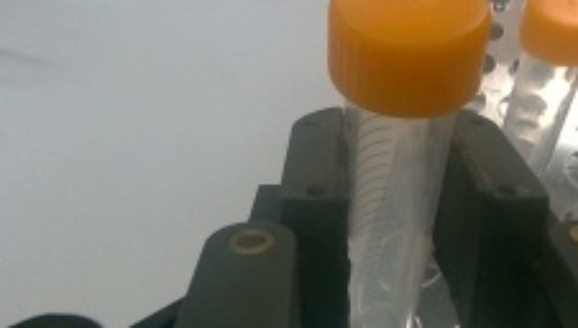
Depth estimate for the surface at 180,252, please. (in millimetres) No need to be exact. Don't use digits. two hundred fifty-two millimetres
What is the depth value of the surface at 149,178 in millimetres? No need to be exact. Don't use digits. two hundred eighty-eight millimetres
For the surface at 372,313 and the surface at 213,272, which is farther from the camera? the surface at 372,313
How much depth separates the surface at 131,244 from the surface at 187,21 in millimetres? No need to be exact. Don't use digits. one hundred thirty-one millimetres
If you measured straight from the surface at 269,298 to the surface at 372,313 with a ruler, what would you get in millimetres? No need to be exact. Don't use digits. forty-two millimetres
